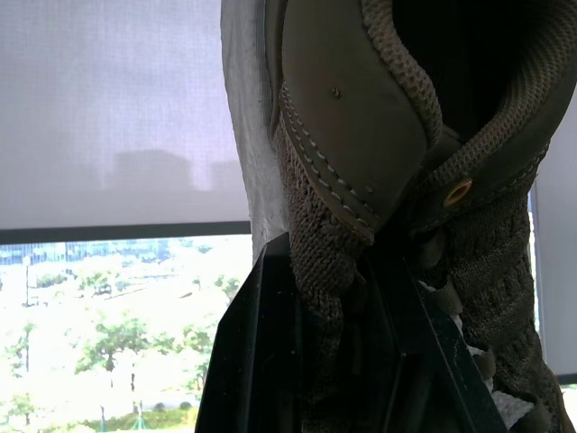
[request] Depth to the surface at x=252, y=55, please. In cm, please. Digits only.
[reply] 9.3
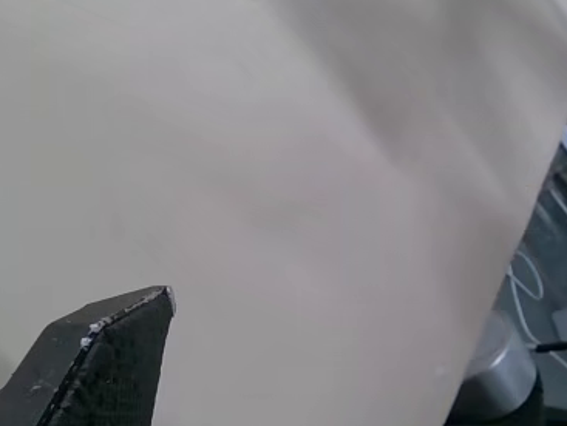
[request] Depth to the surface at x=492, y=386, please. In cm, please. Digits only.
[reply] 36.0
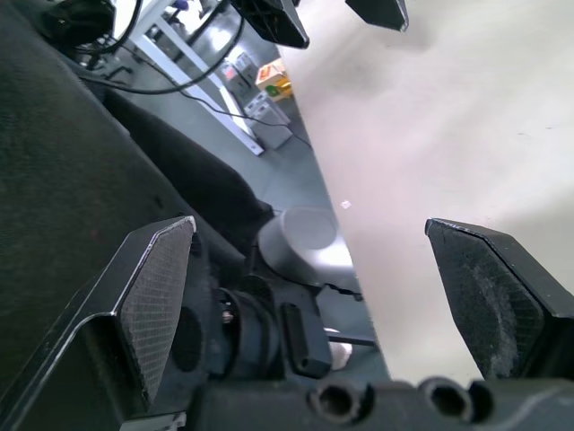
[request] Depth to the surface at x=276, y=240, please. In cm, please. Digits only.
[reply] 38.6
